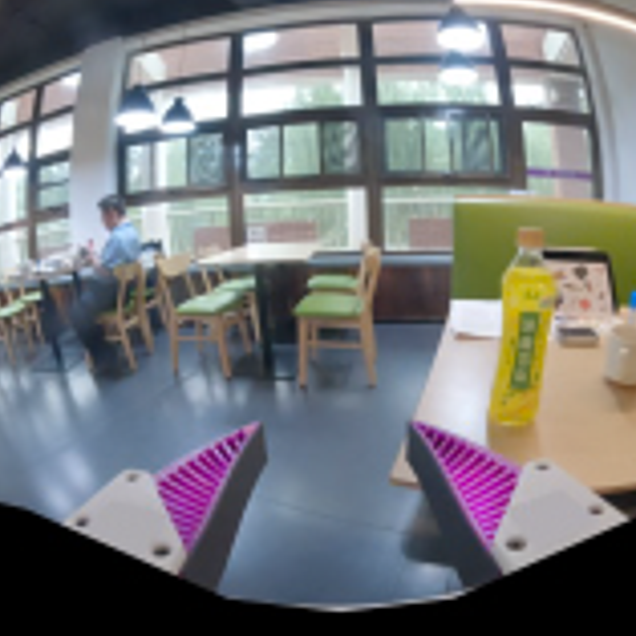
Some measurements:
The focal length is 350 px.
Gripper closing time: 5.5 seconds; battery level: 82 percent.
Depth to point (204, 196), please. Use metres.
3.30

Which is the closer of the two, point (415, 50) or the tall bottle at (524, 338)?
tall bottle at (524, 338)

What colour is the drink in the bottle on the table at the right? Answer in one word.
Yellow

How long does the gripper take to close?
The gripper takes 5.5 seconds to close.

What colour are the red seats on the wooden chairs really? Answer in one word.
Green

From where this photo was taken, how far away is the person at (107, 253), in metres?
2.03

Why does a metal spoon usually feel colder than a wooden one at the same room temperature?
Metal conducts heat away from your hand faster than wood does.

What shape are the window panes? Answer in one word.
Rectangular

